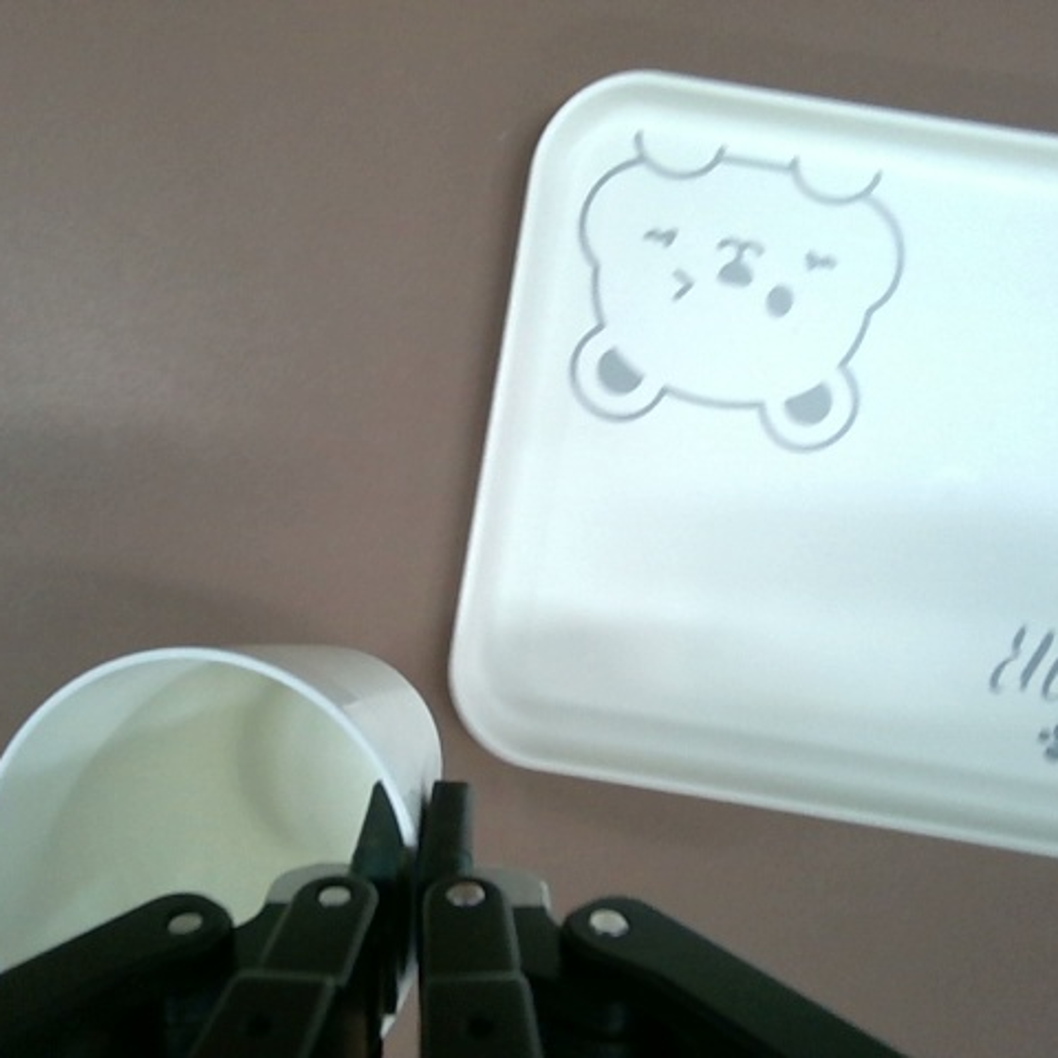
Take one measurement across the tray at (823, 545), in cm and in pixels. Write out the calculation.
True size ≈ 22.4 cm
Edge pixels: (803, 810), (913, 115)
Size in the image = √((913 − 803)² + (810 − 115)²) = 704 px
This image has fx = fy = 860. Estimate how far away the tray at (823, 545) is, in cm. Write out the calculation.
Depth = focal length × true size ÷ size in the image = 860 × 22.4 ÷ 704 = 27.4 cm
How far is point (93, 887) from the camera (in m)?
0.16
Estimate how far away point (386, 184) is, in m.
0.28
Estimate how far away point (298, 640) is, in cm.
29.4
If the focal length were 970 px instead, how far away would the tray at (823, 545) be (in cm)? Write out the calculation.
Depth = focal length × true size ÷ size in the image = 970 × 22.4 ÷ 704 = 30.9 cm
